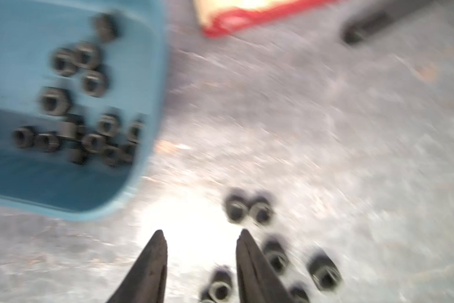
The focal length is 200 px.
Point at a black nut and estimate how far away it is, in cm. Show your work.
Position in the image: (55, 101)
Opposite edges: (53, 115), (57, 88)
Size in pixels = √((57 - 53)² + (115 - 88)²) = 27 px
Real size ≈ 2.3 cm
Distance from the camera = focal length · real size / size in pixels = 200 · 2.3 / 27 = 17.0 cm
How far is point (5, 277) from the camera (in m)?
0.205
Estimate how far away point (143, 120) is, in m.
0.182
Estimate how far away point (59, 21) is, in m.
0.177
